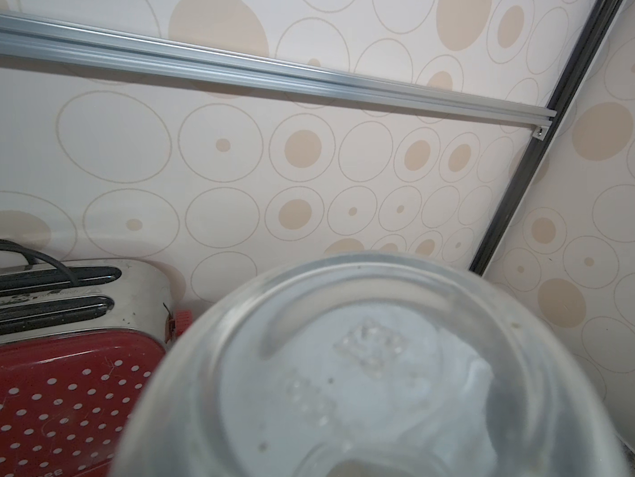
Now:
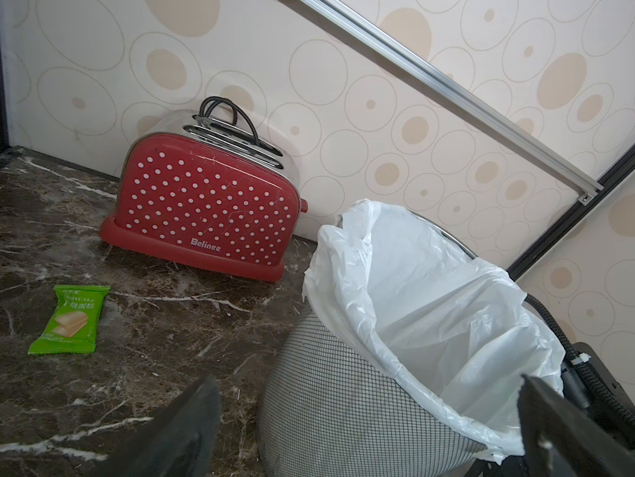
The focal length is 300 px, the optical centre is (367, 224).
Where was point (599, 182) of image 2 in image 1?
[549, 107]
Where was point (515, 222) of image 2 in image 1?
[473, 191]
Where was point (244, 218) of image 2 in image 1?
[70, 419]
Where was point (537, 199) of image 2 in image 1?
[487, 156]
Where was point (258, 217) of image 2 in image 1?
[96, 404]
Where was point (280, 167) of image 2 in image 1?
[109, 306]
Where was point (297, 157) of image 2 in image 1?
[159, 253]
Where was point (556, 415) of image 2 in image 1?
moved
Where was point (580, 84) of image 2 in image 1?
[488, 1]
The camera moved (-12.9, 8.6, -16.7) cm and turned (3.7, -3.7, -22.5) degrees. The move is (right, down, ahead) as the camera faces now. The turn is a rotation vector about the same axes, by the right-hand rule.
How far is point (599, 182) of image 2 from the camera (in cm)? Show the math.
In image 1: (549, 107)
Lens distortion: small, but non-square pixels can throw off triangulation
Estimated depth ≈ 81.1 cm
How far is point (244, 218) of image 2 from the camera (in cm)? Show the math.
In image 1: (70, 419)
Lens distortion: small, but non-square pixels can throw off triangulation
Estimated depth ≈ 47.6 cm
